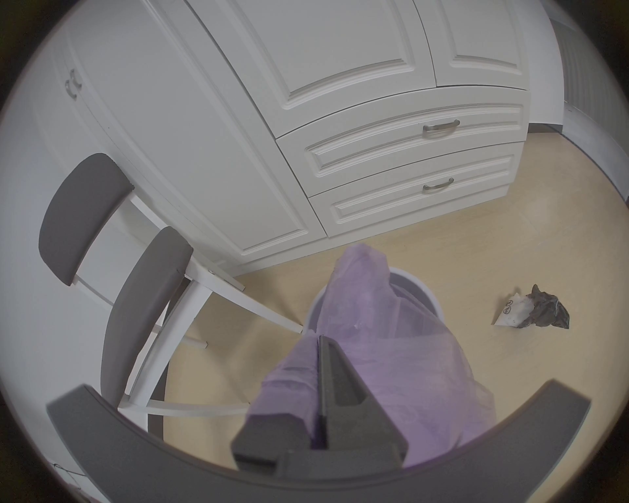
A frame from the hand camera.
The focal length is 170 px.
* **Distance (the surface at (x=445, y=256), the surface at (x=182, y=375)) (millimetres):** 1237
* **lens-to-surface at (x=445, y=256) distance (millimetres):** 466
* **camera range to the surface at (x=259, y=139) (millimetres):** 337
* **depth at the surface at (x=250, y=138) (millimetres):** 332
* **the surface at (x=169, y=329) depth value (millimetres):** 214
